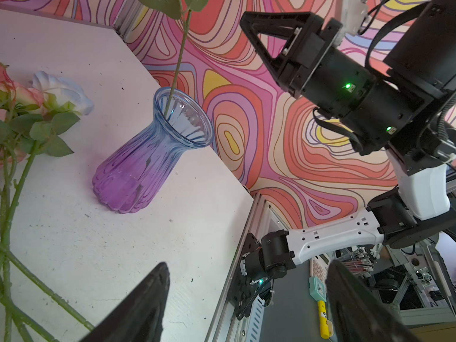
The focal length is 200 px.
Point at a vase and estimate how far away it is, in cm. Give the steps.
Pixel: (129, 177)
Opposite edges: (112, 209), (195, 102)
Span in pixels = √((195 − 112)² + (209 − 102)²) = 135 px
Real span ≈ 22.6 cm
Depth = focal length × real span ÷ span in pixels = 200 × 22.6 ÷ 135 = 33.5 cm
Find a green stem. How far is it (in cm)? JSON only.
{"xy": [32, 322], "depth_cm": 22.8}
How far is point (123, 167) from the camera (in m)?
0.316
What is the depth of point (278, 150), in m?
0.712
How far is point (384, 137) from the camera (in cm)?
21.5
